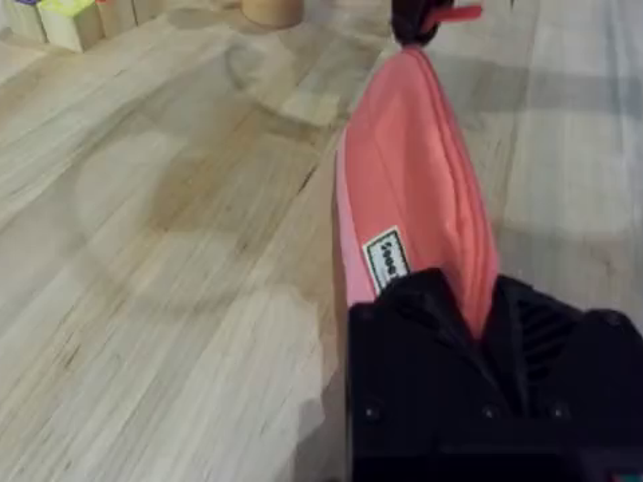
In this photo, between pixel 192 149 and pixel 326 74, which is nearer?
pixel 192 149

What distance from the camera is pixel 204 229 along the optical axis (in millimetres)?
297

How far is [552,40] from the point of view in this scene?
51.5 centimetres

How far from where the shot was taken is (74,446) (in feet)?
0.702

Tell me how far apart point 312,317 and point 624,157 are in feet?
1.024

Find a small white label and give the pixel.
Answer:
(385, 261)

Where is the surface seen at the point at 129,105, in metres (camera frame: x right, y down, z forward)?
(-0.139, -0.098, 0.359)

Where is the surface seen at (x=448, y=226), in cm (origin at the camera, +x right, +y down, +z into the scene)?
(5.1, -0.6, 19.3)

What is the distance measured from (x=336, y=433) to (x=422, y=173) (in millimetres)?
128

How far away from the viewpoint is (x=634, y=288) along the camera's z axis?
0.312 m

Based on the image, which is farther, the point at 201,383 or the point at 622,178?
the point at 622,178

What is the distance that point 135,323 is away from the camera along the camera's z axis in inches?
9.97

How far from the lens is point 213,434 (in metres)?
0.224

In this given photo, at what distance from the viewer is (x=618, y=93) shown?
0.465 meters

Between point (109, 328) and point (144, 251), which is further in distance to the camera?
point (144, 251)

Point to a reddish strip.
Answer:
(449,15)

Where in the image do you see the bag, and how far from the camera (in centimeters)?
[415,189], 21.8 centimeters

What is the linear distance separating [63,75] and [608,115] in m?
0.458

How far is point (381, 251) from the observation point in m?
0.223

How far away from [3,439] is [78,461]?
34 mm
